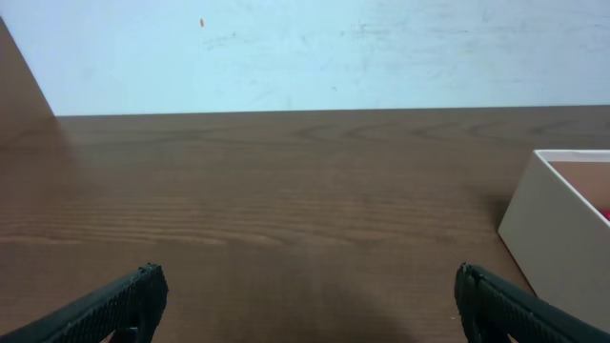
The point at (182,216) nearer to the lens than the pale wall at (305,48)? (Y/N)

Y

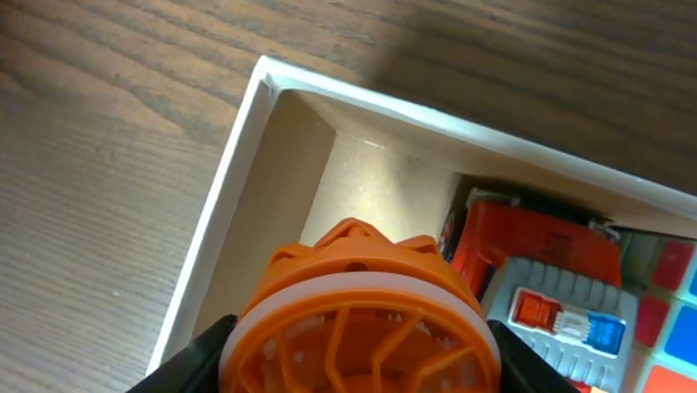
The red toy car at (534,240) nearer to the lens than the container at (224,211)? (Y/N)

N

